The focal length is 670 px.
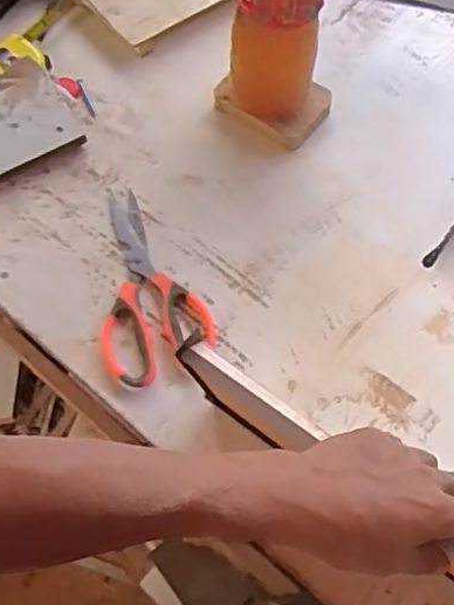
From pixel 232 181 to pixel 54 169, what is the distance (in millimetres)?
180

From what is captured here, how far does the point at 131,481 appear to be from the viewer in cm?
35.2

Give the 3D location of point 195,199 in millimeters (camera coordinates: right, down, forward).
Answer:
(-30, -103, 669)

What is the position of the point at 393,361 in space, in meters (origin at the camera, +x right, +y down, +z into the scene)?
(0.149, 0.052, 0.589)

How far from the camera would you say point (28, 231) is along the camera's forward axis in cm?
65.5

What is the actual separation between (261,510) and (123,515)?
70mm

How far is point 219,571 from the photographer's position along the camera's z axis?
1.220 metres

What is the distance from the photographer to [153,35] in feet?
2.461

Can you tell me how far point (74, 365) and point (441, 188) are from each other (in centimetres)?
39.5

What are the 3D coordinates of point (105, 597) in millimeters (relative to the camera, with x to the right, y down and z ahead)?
(-212, 523, 1220)

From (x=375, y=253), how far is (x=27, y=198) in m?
0.343

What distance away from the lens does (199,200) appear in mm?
668

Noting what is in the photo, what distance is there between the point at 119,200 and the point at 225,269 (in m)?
0.130

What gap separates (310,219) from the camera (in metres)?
0.657

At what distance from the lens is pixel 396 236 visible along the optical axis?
64.2cm

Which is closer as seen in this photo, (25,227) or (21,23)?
(25,227)

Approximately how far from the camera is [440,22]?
0.772 m

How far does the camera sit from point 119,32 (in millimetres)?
744

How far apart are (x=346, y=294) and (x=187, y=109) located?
0.268 meters
